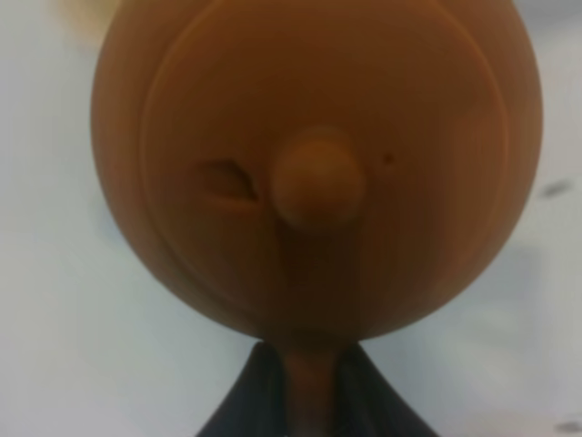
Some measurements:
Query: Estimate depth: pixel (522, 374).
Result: That's 22.4 centimeters.
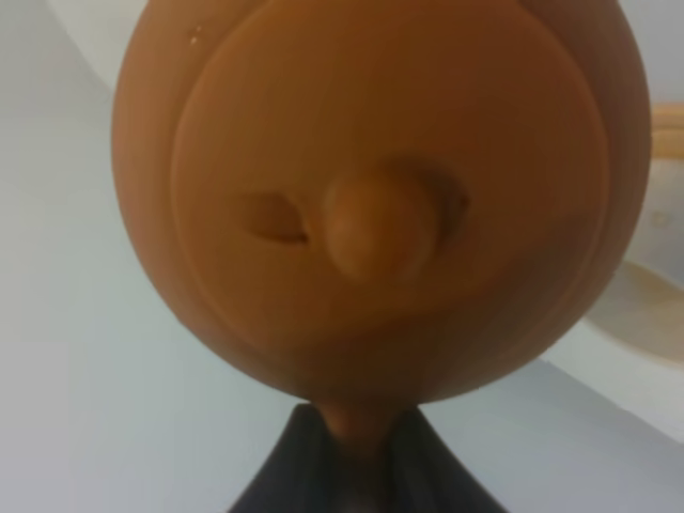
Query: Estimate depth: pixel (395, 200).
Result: That's 8.1 centimeters.
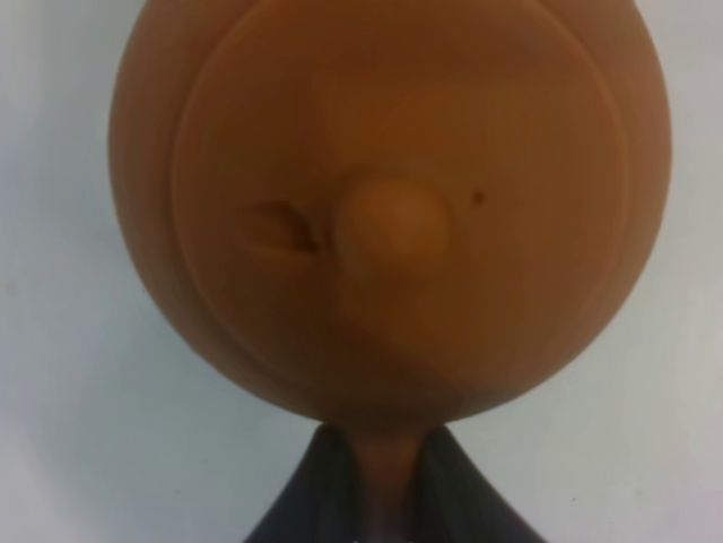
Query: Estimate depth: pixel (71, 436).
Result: That's 22.2 centimeters.
